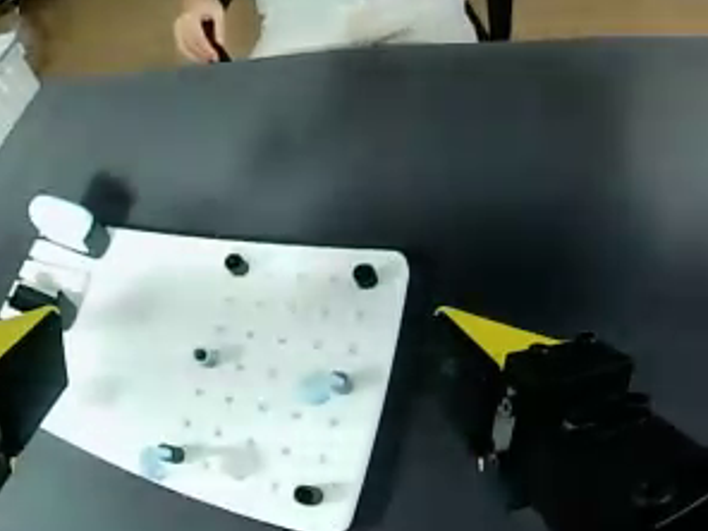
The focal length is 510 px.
Could you estimate how far the board @ (271, 422) is from the camera, in inches? A rough figure will do. Just the number. -> 10
Could you estimate how far the surface at (565, 252) is from the camera, in inches? A rough figure will do. Just the number. -> 11
Could you estimate how far the surface at (458, 228) is from the camera, in inches? A rough figure will do. Just the number. -> 12
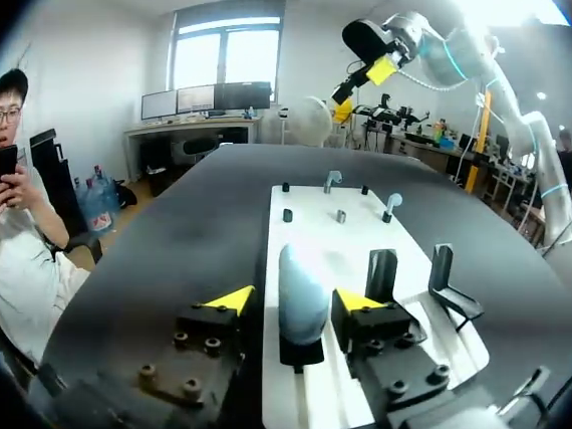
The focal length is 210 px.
Could you estimate how far the surface at (318, 29) is from the camera, in inches? A rough figure will do. Just the number. -> 75
Could you estimate how far the surface at (188, 58) is from the camera, in inches? A rough figure will do. Just the number. -> 83
Could you estimate how far the surface at (457, 141) is from the camera, in inches? A rough figure will do. Just the number. -> 71
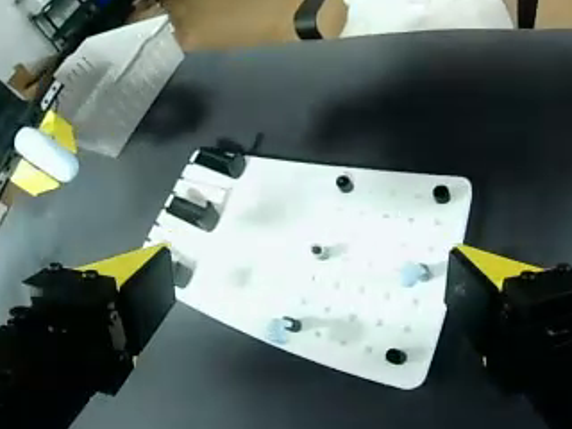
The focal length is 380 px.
Could you estimate how far the board @ (292, 222) is from the camera, in inches? A rough figure will do. Just the number. -> 13
Could you estimate how far the surface at (324, 100) is from the camera, in inches? A rough figure will do. Just the number. -> 15
Could you estimate how far the case @ (49, 156) is from the camera, in inches? A rough figure will do. Just the number. -> 9
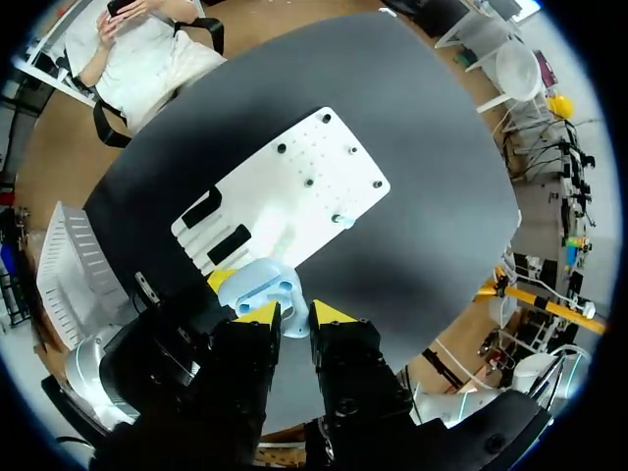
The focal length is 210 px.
Could you estimate how far the surface at (306, 374) is from the camera, in inches? A rough figure will do. Just the number. -> 12
Could you estimate how far the surface at (341, 63) is from the camera, in inches? A rough figure will do. Just the number. -> 11
Could you estimate how far the surface at (128, 244) is from the camera, in inches? A rough figure will do. Just the number. -> 10
